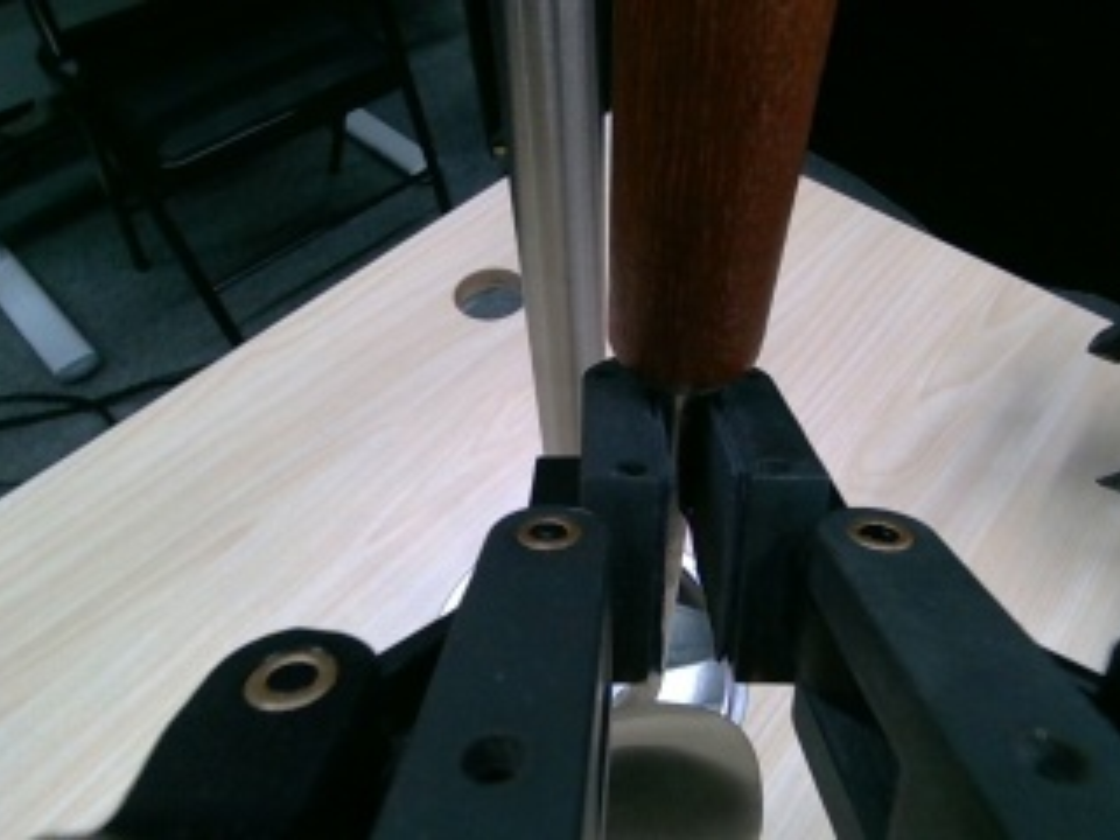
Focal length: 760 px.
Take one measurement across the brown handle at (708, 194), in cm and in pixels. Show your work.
Actual size ~ 2.0 cm
Opposite edges: (615, 193), (793, 196)
Size in the image = sqrt((793 - 615)**2 + (196 - 193)**2) = 178 px
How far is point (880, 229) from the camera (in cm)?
54.9
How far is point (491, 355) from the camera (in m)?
0.471
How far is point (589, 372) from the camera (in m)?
0.106
